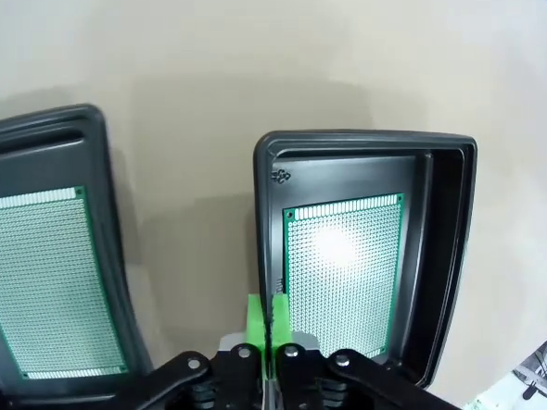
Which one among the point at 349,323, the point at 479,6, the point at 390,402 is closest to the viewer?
the point at 390,402

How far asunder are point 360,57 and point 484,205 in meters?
0.190

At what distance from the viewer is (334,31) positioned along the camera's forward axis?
0.615ft

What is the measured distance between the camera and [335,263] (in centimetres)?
17.8

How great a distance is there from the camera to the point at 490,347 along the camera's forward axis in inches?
13.96

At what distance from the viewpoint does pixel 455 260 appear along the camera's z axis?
0.183m

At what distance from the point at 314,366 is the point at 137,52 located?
16.6cm

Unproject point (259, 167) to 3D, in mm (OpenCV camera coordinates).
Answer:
(-5, -14, 122)

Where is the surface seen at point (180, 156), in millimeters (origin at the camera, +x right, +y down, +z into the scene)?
(-49, -26, 171)

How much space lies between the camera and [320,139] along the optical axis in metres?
0.128

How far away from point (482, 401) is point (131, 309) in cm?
83.4

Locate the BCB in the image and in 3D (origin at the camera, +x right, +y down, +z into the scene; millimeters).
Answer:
[344, 273], at (40, 38, 182)

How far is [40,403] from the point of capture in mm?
157

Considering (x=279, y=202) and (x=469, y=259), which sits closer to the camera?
(x=279, y=202)

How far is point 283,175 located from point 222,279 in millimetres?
79

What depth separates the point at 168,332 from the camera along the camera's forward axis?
18.8 centimetres

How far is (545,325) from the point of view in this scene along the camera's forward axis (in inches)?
17.65

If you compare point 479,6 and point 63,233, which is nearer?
point 63,233
